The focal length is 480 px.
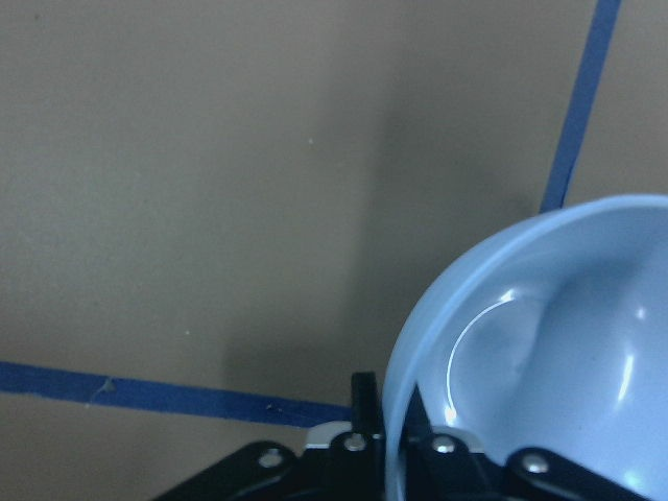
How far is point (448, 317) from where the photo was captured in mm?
145

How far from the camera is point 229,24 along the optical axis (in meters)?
0.162

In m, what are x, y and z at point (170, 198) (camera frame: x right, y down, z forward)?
(-0.056, -0.018, 0.165)

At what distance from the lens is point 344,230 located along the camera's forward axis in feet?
0.590

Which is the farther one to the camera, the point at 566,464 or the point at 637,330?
the point at 637,330

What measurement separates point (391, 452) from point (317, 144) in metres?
0.105

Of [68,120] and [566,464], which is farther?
[68,120]

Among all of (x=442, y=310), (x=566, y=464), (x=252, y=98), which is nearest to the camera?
(x=566, y=464)

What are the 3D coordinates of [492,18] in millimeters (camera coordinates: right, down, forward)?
(58, -88, 182)

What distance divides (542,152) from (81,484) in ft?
0.699

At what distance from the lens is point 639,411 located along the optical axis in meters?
0.176

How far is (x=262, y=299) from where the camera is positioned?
0.579ft

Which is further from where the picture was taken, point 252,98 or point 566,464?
point 252,98

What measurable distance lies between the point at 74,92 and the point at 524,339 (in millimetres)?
180

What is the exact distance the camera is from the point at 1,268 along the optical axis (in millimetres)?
156

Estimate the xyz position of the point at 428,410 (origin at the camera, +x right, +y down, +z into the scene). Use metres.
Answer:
(0.033, 0.056, 0.173)

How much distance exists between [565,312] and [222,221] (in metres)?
0.132

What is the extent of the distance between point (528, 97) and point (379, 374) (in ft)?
0.405

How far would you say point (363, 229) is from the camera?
182 millimetres

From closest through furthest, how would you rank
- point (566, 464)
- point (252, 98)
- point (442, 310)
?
point (566, 464) → point (442, 310) → point (252, 98)

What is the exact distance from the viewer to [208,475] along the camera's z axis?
4.10 inches

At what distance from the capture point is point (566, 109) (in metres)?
0.194

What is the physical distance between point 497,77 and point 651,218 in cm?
7.6
